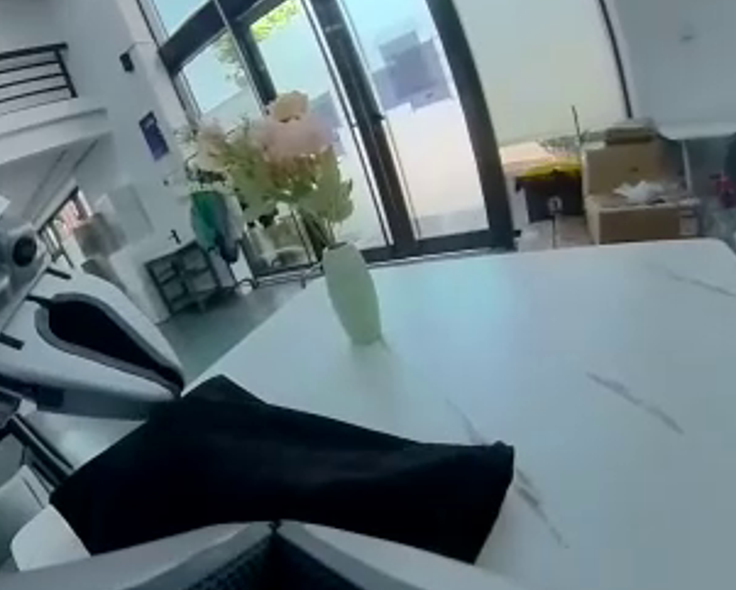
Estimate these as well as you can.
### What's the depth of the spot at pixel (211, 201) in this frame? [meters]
3.12 m

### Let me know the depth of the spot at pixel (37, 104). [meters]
2.85 m

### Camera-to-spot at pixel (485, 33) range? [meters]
2.25 m

